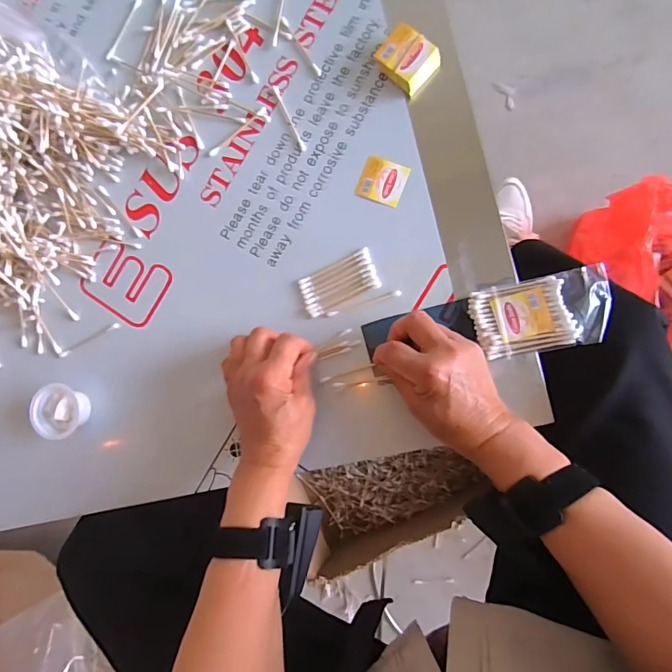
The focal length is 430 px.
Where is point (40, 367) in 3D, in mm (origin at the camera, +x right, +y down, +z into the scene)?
(-316, 34, 462)

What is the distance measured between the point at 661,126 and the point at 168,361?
927mm

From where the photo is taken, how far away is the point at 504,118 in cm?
85.4

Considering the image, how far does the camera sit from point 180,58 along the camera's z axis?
448 millimetres

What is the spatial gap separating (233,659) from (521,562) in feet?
0.729

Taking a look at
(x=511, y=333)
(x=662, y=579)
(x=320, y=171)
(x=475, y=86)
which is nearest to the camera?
(x=662, y=579)

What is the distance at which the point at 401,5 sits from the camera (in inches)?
16.33

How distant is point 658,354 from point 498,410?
5.83 inches

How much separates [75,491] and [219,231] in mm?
302

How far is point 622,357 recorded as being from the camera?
0.361 m

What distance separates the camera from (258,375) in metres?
0.350

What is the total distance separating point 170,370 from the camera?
449mm

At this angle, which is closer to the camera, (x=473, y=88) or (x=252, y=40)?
(x=252, y=40)

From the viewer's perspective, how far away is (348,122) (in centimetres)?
42.3

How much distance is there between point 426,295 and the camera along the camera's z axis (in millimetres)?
405

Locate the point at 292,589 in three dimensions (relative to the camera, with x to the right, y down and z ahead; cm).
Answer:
(-3.6, 20.8, 35.6)

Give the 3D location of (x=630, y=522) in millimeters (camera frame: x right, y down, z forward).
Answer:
(191, 120, 280)

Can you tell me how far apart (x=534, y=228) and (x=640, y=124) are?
10.30 inches

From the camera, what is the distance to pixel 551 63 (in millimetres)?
848

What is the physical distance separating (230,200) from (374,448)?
0.290 metres

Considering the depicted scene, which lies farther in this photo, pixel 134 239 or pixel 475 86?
pixel 475 86

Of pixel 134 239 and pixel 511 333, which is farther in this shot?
pixel 134 239

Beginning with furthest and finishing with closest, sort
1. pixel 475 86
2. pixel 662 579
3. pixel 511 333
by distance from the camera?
1. pixel 475 86
2. pixel 511 333
3. pixel 662 579
